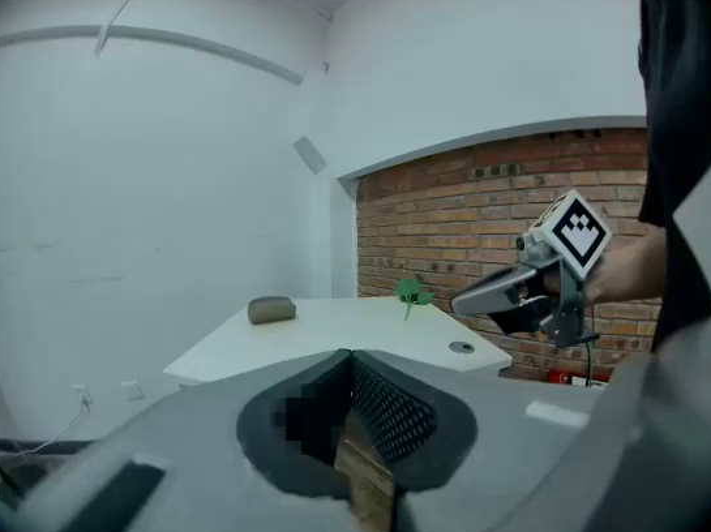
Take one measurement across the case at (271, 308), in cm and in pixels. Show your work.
Physical size ≈ 15.8 cm
Endpoints: (248, 312), (295, 305)
Apparent size = √((295 − 248)² + (312 − 305)²) = 48 px
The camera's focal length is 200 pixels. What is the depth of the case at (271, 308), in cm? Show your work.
Depth = focal length × physical size ÷ apparent size = 200 × 15.8 ÷ 48 = 65.8 cm
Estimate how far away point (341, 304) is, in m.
0.846
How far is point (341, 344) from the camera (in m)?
0.500
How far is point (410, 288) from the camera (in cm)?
82.6
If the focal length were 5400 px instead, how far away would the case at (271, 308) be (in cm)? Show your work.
Depth = focal length × physical size ÷ apparent size = 5400 × 15.8 ÷ 48 = 1777.5 cm
